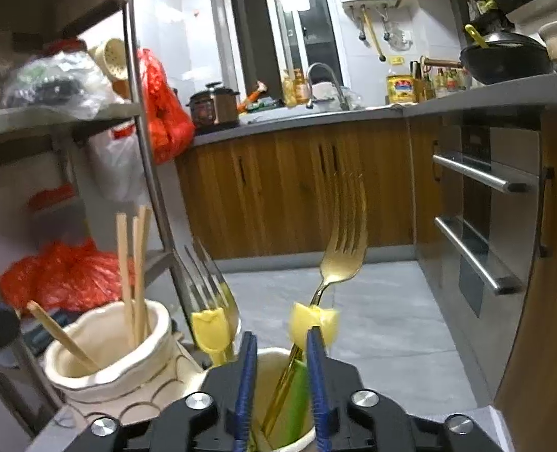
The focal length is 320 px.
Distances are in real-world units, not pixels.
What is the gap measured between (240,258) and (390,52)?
1597 millimetres

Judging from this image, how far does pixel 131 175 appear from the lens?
3.389ft

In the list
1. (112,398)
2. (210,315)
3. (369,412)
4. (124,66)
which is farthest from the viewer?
(124,66)

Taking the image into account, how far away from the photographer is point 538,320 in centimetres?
39.0

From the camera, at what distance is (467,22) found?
121.9 centimetres

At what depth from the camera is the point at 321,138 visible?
146.3 centimetres

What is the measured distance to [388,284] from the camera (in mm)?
1390

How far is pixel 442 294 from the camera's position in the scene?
1059mm

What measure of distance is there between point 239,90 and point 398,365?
78.69 inches

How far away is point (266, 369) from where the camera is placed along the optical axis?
0.553 ft

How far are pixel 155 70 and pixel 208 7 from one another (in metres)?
0.86

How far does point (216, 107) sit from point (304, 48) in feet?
2.78

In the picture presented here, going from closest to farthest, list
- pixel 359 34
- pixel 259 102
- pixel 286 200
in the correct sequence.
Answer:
pixel 286 200, pixel 359 34, pixel 259 102

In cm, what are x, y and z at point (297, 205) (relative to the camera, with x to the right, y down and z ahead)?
(9.7, -10.5, 158.6)

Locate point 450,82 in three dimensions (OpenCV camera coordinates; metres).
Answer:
(0.915, -0.809, 1.396)

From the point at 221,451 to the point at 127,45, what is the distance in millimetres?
950

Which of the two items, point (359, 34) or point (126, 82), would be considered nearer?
point (126, 82)

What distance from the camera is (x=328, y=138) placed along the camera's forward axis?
4.783 ft

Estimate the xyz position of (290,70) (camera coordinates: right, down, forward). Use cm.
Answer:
(7.6, -108.1, 199.9)

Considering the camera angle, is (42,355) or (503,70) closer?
(42,355)

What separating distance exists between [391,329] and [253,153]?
1.03 m

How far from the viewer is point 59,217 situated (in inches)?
28.23

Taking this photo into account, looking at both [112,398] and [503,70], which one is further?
[503,70]
